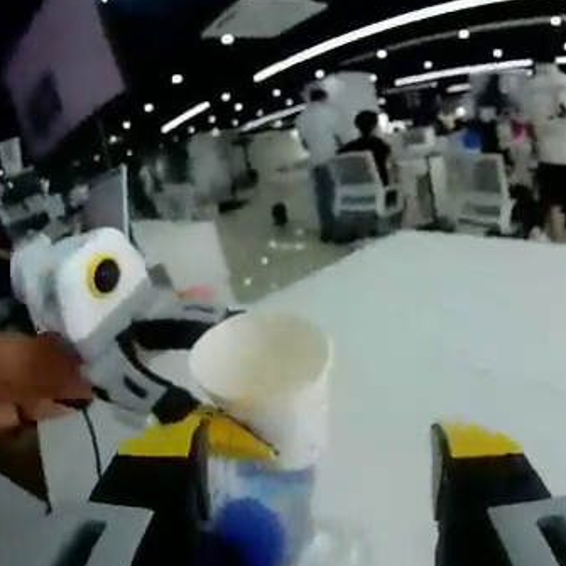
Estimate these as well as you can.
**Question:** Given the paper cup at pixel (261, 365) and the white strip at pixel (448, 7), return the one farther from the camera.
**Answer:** It's the white strip.

